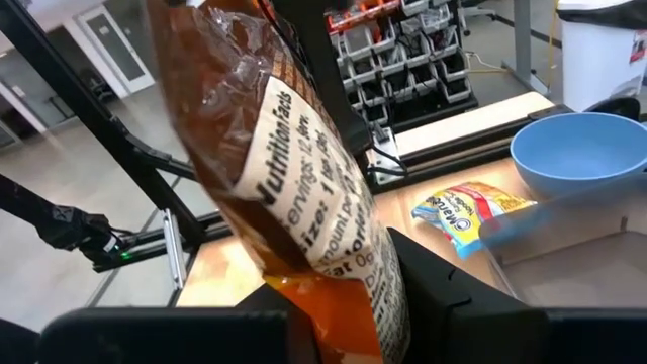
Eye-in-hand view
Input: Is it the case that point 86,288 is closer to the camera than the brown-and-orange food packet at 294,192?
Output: no
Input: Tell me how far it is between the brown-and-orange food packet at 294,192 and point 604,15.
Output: ~2.08 m
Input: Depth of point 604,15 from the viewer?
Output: ~1.49 m
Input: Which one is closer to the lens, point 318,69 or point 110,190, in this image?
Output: point 318,69
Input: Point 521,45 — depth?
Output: ~2.19 m
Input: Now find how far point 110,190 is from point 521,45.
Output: ~3.60 m
